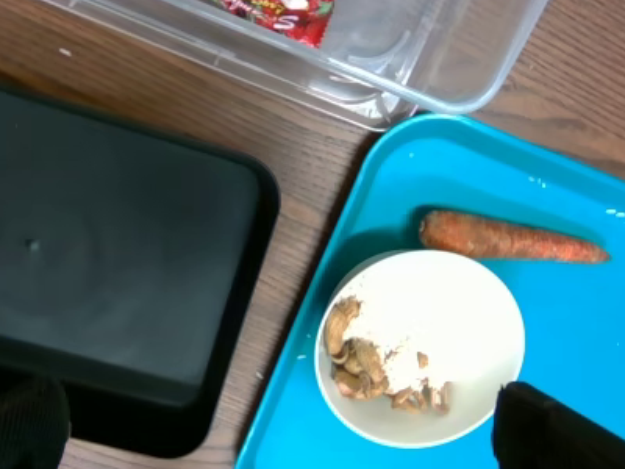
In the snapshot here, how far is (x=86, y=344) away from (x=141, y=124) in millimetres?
146

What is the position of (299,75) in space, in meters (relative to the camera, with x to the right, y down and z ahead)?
(-0.008, -0.093, 0.295)

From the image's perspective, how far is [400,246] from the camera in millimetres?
327

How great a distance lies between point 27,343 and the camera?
12.36 inches

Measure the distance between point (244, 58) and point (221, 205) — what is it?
3.44 inches

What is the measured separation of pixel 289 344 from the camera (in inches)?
12.75

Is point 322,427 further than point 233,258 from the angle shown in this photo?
Yes

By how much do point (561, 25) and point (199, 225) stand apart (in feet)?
0.820

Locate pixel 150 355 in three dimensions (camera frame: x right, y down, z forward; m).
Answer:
(-0.105, 0.078, 0.325)

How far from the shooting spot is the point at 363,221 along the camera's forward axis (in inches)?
12.60

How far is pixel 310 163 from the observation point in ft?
1.018

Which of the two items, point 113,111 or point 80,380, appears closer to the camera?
point 113,111

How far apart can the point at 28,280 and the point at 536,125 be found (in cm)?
33.0

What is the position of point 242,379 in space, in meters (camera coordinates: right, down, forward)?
(-0.047, 0.096, 0.338)

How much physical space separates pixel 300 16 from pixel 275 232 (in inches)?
5.03

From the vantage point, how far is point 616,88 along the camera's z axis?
0.322 metres

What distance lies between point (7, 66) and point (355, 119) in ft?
0.670

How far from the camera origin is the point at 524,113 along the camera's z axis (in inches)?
12.52

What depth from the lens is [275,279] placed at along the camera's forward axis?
0.325 meters

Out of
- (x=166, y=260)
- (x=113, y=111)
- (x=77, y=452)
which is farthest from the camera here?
(x=77, y=452)

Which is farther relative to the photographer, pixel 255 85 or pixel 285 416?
pixel 285 416

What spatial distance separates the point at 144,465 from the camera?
34.4 cm

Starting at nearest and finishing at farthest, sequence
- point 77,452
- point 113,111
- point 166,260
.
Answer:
point 113,111 → point 166,260 → point 77,452
